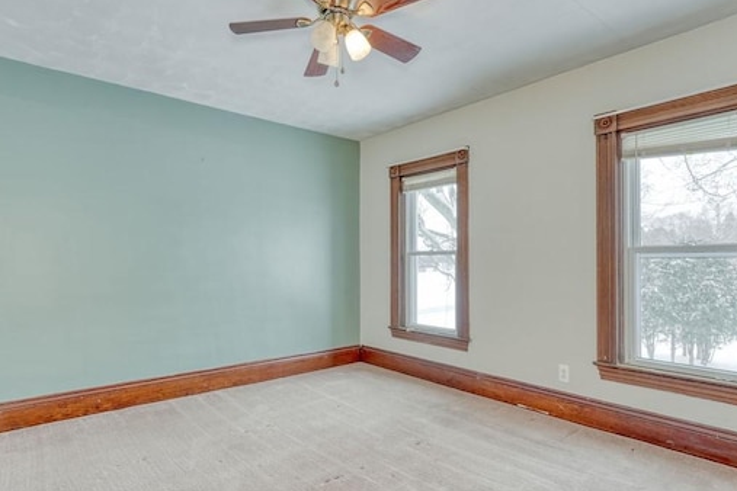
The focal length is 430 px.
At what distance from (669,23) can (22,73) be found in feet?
13.9

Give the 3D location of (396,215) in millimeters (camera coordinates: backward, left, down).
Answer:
(-4676, -294, -315)

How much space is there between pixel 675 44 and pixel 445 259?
7.76 ft

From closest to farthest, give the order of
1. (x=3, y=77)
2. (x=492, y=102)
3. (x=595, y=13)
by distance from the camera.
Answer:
(x=595, y=13)
(x=3, y=77)
(x=492, y=102)

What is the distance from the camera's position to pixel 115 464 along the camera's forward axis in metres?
2.45

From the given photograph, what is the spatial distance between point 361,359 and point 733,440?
3.32 metres

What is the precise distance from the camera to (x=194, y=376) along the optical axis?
3.73 metres

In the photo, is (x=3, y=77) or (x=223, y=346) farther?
(x=223, y=346)

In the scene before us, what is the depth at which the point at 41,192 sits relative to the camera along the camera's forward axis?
122 inches

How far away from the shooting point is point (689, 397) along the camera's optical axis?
264 centimetres

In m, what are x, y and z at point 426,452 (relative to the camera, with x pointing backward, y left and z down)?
(-2.63, -0.36, 1.27)

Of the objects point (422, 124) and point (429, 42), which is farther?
point (422, 124)

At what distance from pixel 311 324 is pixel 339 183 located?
1.61m

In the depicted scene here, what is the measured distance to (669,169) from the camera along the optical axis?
2842mm

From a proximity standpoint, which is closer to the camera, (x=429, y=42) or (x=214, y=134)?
(x=429, y=42)

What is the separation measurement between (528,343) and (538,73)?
6.78ft

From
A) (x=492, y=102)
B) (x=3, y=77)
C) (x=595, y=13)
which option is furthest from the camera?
(x=492, y=102)

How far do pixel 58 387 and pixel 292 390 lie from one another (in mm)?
1790

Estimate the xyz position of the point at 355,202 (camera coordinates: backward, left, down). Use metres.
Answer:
(-5.08, 0.16, -0.49)

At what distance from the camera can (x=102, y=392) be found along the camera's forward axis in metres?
3.26

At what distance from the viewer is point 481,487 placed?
2.23m

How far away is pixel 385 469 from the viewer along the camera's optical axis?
241cm

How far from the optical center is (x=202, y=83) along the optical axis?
3.42 metres
